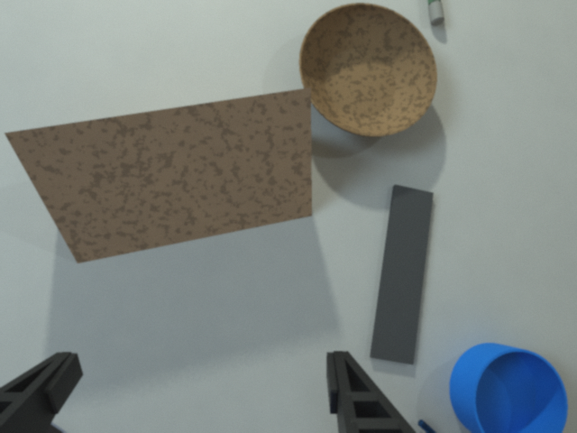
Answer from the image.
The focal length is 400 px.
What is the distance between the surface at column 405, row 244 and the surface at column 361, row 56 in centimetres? roughly 12.4cm
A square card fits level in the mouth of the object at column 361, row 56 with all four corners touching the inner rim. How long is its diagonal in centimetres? roughly 8.3cm
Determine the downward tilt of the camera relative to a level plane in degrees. roughly 78°
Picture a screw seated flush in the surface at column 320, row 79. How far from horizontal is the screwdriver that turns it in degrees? roughly 59°
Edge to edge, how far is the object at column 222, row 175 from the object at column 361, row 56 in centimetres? roughly 1.2cm
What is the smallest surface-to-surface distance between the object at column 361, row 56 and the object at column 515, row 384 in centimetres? roughly 13.4cm
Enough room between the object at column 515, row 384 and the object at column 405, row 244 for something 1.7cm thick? yes
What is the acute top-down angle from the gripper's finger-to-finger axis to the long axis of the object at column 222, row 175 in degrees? roughly 12°
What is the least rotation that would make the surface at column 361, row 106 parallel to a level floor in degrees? roughly 0°
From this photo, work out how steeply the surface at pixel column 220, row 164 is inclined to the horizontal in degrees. roughly 48°
